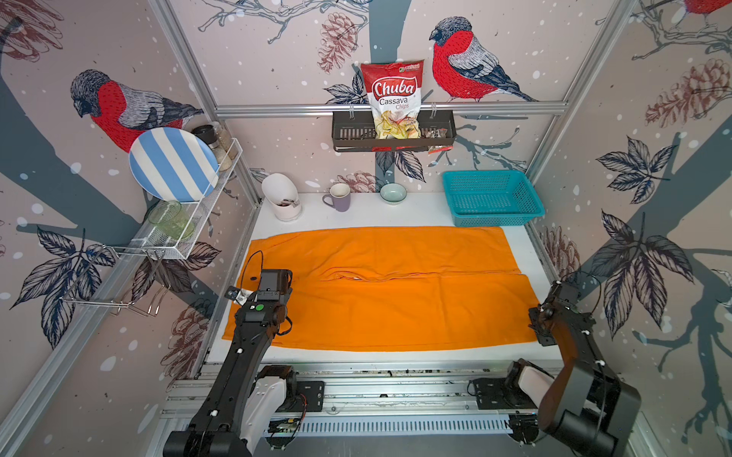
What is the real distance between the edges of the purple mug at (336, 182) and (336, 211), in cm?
12.0
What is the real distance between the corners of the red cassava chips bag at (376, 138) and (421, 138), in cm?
14.4
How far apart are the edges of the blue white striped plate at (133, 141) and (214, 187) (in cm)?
19.8
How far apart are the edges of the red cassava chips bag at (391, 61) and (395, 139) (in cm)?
21.8
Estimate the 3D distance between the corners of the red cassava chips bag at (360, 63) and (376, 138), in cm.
21.4
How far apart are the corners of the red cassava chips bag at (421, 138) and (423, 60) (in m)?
0.218
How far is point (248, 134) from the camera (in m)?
1.044
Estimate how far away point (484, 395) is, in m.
0.742
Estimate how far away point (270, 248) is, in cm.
106.8
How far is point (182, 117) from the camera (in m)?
0.834
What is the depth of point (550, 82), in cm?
91.4
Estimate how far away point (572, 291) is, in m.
0.683
